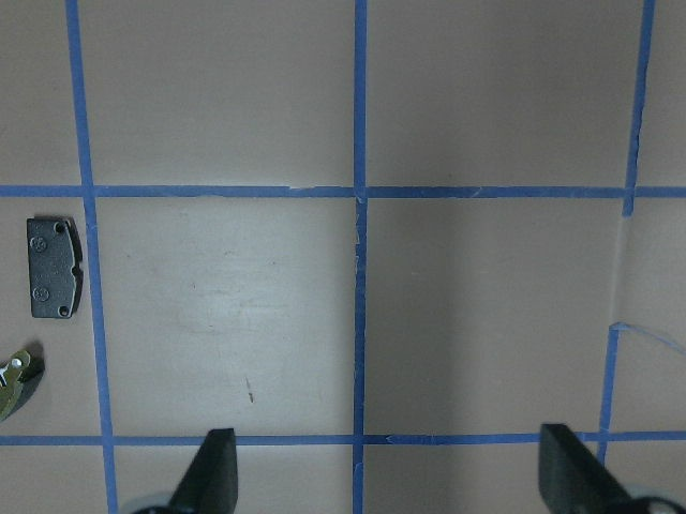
Q1. Compute the distance along the gripper's forward axis from the finger tips to the brake shoe at 16,375.
A1. 273 millimeters.

Q2. The gripper needs to line up with the brake shoe at 16,375; what side-to-side move does that take?
A2. 309 millimeters to the left.

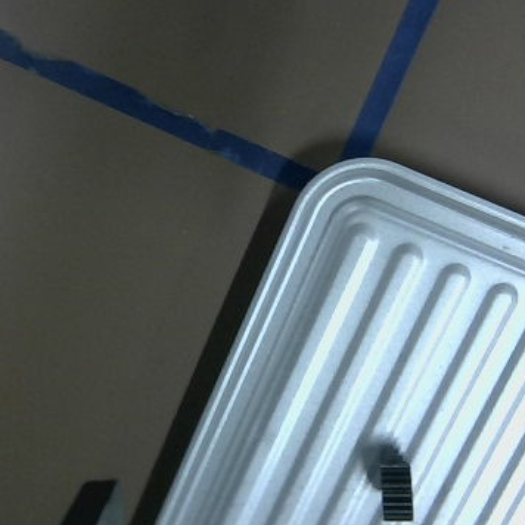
Q3. Compute the distance along the gripper's forward axis from the finger tips to the ridged silver tray at 494,363.
A3. 116 millimeters.

Q4. The gripper needs to line up with the ridged silver tray at 494,363; what side-to-side move does that take?
A4. 76 millimeters to the right.

